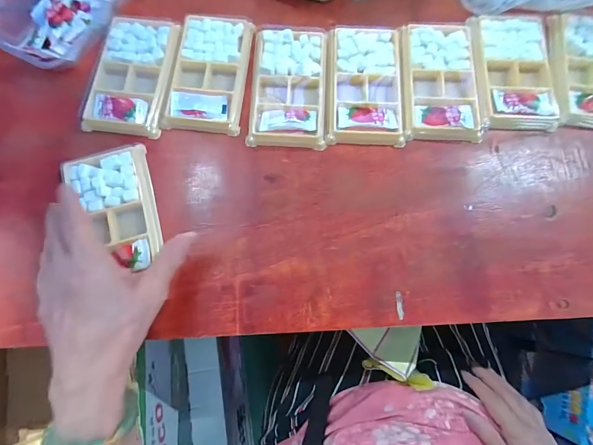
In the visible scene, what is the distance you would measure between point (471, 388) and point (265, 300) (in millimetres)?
296

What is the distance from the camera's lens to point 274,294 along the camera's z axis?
0.925 feet

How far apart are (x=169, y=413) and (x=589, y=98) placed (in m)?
0.682

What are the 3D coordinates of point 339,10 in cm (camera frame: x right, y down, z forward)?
(5.0, -24.9, 36.1)

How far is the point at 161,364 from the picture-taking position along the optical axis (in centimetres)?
48.1

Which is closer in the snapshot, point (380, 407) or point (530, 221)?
point (530, 221)

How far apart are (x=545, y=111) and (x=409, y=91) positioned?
139 mm

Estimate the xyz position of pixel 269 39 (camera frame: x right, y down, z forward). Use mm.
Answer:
(-29, -199, 334)

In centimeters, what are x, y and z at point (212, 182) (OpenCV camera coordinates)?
(-8.5, -4.0, 31.1)

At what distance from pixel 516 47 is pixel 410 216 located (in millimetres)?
226

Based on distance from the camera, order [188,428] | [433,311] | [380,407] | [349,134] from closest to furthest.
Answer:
[433,311] → [349,134] → [380,407] → [188,428]

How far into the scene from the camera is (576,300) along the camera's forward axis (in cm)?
28.3

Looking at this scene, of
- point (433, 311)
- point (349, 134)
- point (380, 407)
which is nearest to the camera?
point (433, 311)

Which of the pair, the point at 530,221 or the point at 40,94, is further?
the point at 40,94

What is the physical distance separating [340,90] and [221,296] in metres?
0.240

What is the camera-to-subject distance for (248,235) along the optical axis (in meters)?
0.296

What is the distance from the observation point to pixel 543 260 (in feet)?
0.961

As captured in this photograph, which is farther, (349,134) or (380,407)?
(380,407)

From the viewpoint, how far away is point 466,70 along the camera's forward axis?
32.5 centimetres

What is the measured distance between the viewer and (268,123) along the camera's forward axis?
0.314 metres

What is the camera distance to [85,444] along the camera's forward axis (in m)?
0.200

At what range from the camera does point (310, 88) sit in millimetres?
322

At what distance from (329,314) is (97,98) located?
317 mm
